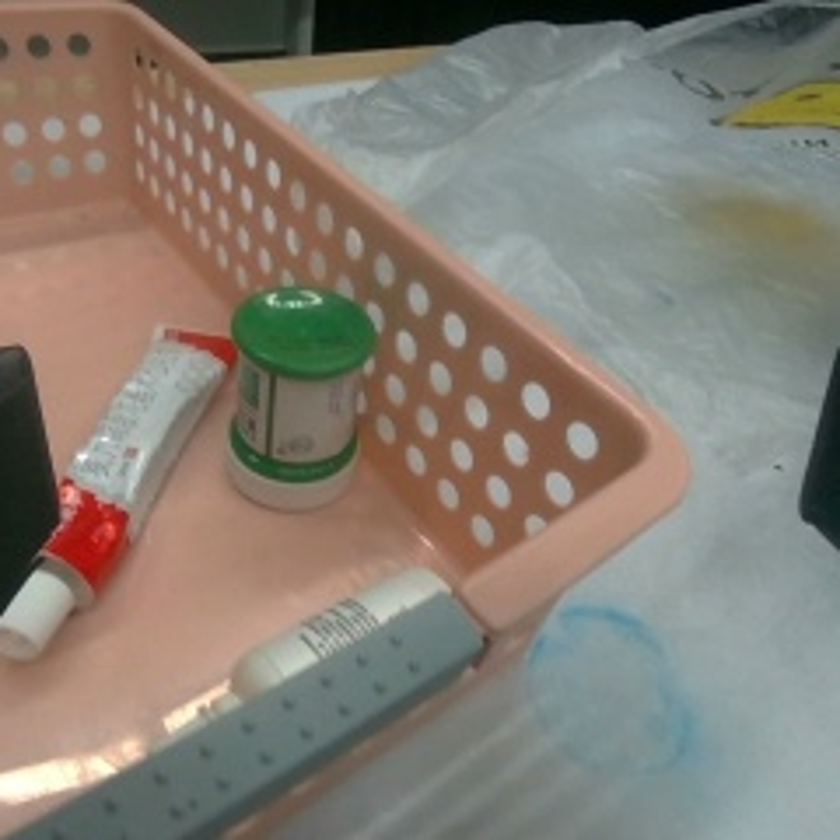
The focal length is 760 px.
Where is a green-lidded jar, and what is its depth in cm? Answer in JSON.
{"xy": [302, 327], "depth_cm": 20.8}
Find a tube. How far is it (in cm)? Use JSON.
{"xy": [110, 484], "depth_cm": 20.6}
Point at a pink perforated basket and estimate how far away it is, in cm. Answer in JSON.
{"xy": [54, 215], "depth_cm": 32.3}
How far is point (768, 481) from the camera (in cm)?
27.2
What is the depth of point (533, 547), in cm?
12.9
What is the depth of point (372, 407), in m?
0.233
